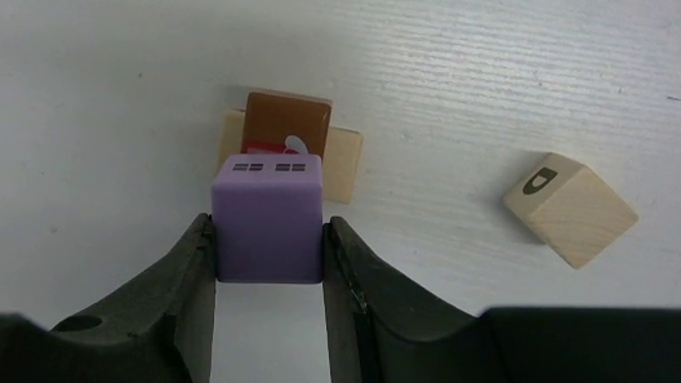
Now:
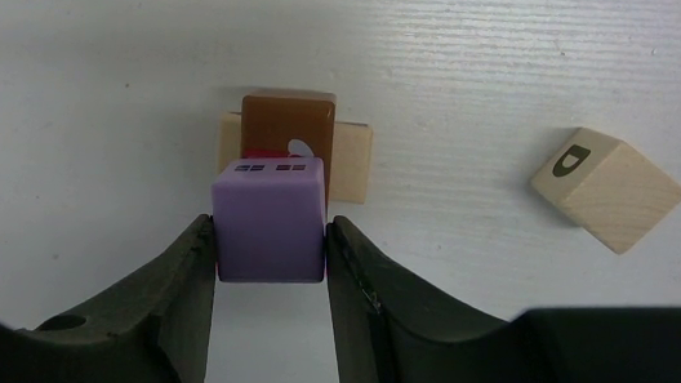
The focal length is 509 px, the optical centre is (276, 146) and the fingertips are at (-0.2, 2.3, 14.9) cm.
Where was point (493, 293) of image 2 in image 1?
[462, 299]
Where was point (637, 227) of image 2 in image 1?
[593, 245]
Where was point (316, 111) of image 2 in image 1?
[315, 111]
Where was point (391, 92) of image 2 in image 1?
[383, 104]
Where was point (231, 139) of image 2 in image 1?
[233, 132]
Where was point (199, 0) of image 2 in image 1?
[214, 4]
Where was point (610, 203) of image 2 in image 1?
[570, 221]
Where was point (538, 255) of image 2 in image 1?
[504, 267]
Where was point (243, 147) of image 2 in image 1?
[243, 140]
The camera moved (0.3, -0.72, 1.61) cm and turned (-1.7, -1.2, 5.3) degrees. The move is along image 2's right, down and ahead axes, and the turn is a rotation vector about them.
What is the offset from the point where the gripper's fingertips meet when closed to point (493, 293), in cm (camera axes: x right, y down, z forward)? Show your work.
Match in image 1: (462, 299)
Lens distortion: small
Without the rotation = (462, 299) rotated by (1.7, 1.2, -5.3) degrees = (485, 266)
Parallax in y = 266 - 293 = -27 px
Pixels from centre = 266 - 146 = 120 px
Depth = (focal length * move down - pixels from centre * move ahead) / parallax = (509 * (-0.72) - 120 * 1.61) / (-27) = (-366.48 - 193.2) / (-27) = -559.68 / (-27) = 20.7 cm
Right of the camera = (x - centre x) * depth / focal length = (493 - 276) * 20.7 / 509 = 8.8 cm
Down from the camera = (y - centre y) * depth / focal length = (293 - 146) * 20.7 / 509 = 6.0 cm
Offset = (right, down, depth) - fingertips = (8.8, 6.0, 20.7) - (-0.2, 2.3, 14.9) = (9.0, 3.7, 5.8) cm
Would closing now pinch that exact spot? no
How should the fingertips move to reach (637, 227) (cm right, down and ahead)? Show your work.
Match in image 1: (593, 245)
Lens distortion: small
Without the rotation = (593, 245) rotated by (1.7, 1.2, -5.3) degrees = (614, 200)
Parallax in y = 200 - 227 = -27 px
Pixels from centre = 200 - 146 = 54 px
Depth = (focal length * move down - pixels from centre * move ahead) / parallax = (509 * (-0.72) - 54 * 1.61) / (-27) = (-366.48 - 86.94) / (-27) = -453.42 / (-27) = 16.8 cm
Right of the camera ≈ 12.1 cm
Down from the camera ≈ 2.7 cm
Offset = (right, down, depth) - fingertips = (12.1, 2.7, 16.8) - (-0.2, 2.3, 14.9) = (12.3, 0.4, 1.9) cm
Would closing now pinch that exact spot? no
